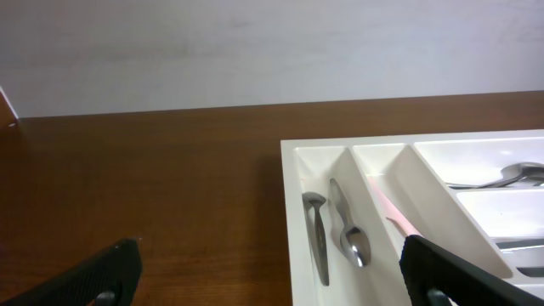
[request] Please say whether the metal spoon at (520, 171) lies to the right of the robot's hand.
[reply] Yes.
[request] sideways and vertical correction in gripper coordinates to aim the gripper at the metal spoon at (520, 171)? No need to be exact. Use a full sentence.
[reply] Aligning the claw with the metal spoon at (520, 171) in the end effector's frame takes 34 centimeters to the right and 11 centimeters down.
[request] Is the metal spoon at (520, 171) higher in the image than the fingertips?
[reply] Yes.
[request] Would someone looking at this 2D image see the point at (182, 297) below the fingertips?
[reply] Yes.
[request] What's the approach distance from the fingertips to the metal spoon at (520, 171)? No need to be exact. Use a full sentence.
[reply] The approach-axis offset between the TCP and the metal spoon at (520, 171) is 25 centimeters.
